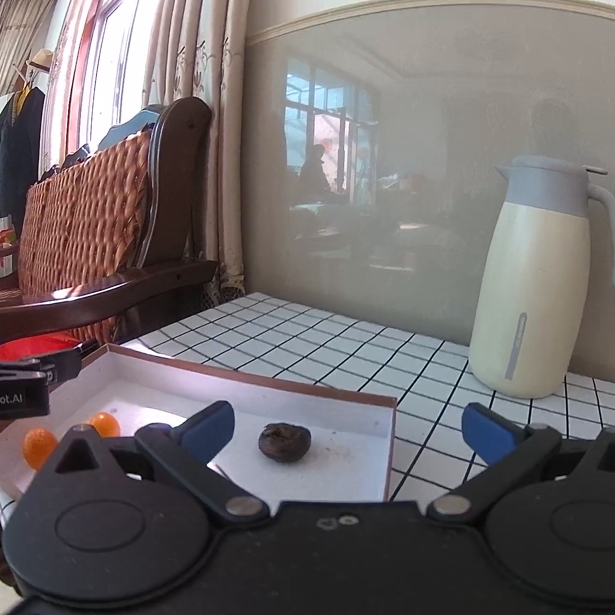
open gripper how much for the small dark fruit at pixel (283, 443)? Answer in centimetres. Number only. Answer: 4.1
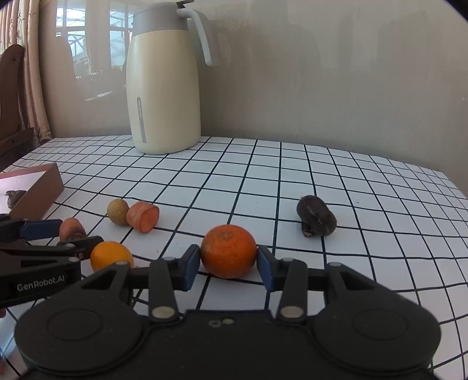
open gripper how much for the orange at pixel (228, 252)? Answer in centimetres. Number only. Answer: 3.5
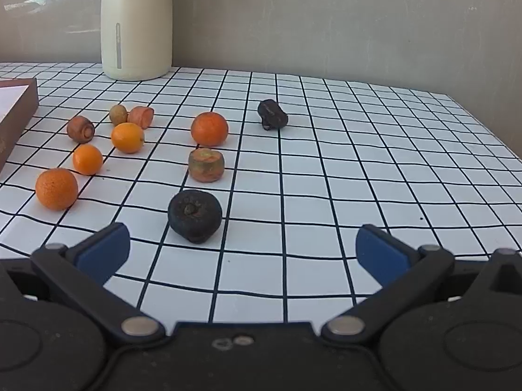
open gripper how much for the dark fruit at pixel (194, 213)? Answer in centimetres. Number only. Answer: 4.3
